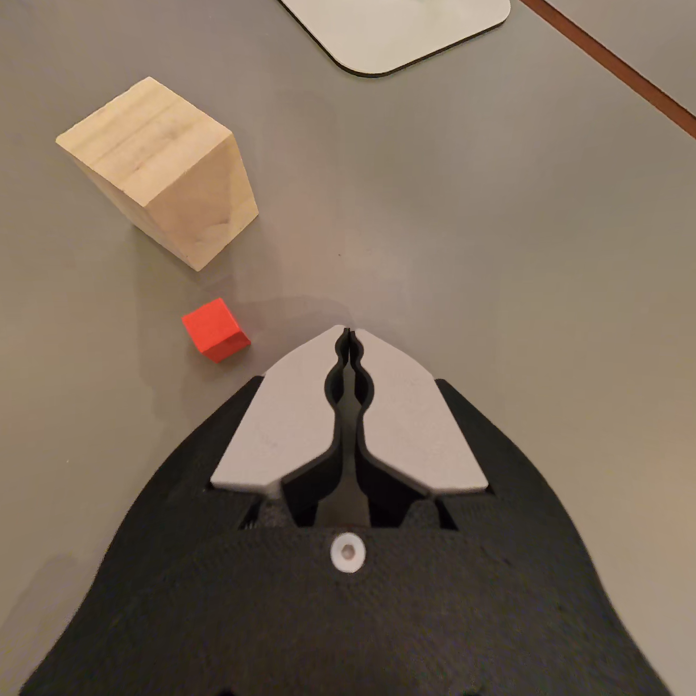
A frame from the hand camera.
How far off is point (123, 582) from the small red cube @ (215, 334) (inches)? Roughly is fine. The distance is about 4 inches.
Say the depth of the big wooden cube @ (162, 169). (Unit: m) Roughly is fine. It's about 0.12 meters away.
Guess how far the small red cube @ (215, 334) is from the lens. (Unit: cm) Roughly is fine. Close to 13 centimeters.
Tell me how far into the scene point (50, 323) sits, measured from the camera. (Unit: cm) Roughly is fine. Point (50, 323) sits about 15 centimeters away.
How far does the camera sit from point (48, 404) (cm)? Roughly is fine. Close to 14 centimeters.
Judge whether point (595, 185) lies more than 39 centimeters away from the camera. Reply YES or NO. NO
